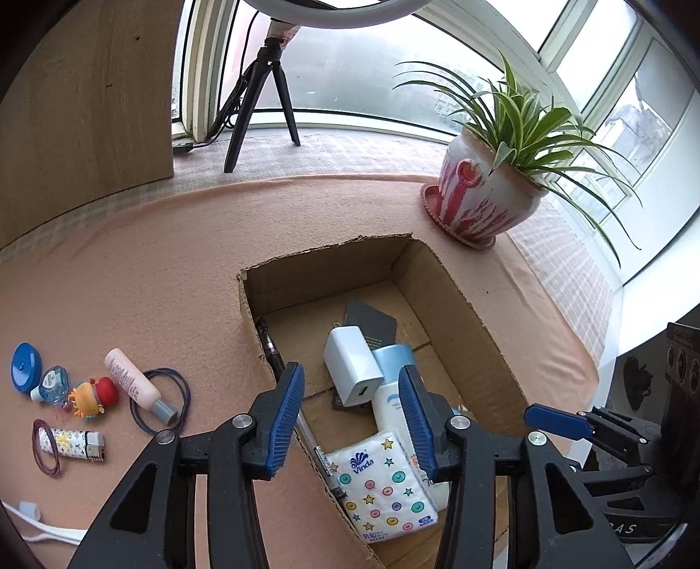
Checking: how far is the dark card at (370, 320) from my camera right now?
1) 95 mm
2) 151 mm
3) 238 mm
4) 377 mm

3)

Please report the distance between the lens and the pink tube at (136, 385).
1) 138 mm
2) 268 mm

1)

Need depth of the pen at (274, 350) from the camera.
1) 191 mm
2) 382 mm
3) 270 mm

1)

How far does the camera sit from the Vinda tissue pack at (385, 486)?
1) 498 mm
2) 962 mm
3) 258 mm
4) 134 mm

4)

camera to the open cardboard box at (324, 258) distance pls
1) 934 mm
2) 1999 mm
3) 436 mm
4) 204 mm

4)

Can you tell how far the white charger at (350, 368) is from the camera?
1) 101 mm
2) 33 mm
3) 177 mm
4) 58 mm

3)

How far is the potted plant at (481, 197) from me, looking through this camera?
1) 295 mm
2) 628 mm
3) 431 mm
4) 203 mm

1)

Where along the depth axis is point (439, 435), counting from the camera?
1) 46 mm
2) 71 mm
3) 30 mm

2)

